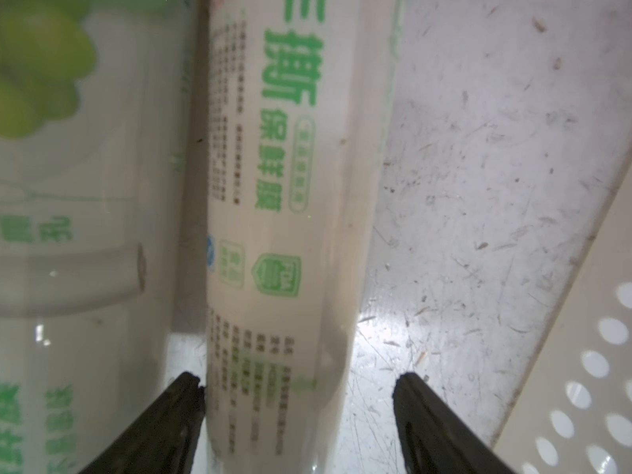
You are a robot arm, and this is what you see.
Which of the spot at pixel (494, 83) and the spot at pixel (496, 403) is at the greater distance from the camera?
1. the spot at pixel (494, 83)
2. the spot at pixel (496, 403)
2
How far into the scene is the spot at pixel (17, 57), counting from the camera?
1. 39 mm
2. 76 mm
1
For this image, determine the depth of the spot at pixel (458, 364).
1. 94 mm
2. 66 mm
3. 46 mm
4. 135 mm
4
